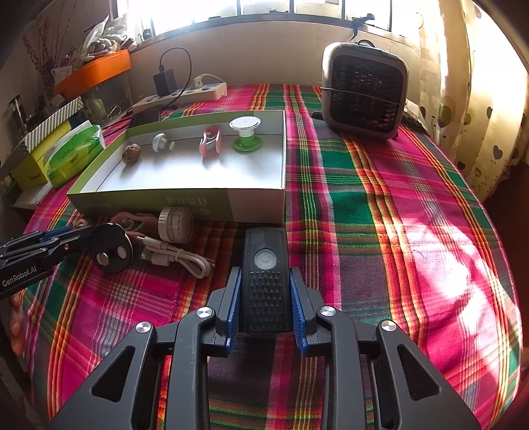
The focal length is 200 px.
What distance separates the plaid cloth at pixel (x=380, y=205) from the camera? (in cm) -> The depth is 16.2 cm.
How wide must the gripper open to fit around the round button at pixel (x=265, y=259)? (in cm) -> I'd say 1.3 cm.
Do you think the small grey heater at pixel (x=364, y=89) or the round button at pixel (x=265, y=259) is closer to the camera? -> The round button, I think.
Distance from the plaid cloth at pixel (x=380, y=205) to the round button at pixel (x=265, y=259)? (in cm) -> About 12.2 cm apart.
